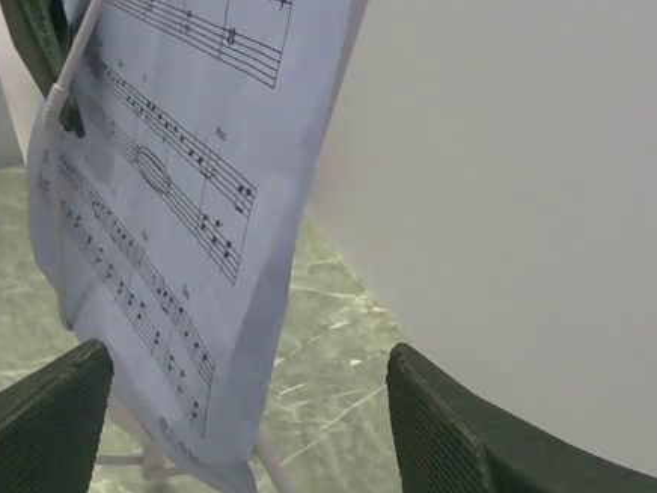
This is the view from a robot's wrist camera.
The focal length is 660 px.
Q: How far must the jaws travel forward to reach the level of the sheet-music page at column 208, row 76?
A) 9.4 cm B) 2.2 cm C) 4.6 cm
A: C
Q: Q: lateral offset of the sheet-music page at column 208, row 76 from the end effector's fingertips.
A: left by 0.8 cm
